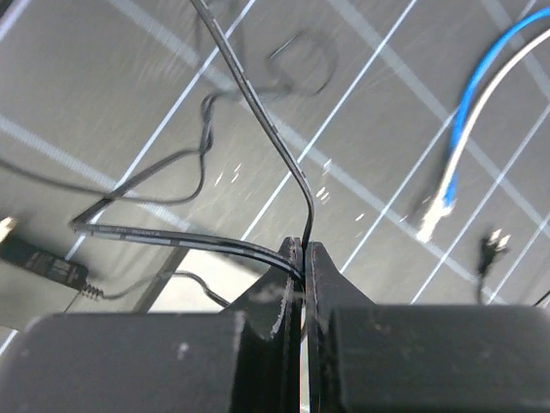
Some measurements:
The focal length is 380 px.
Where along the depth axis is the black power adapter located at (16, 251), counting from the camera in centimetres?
26.2cm
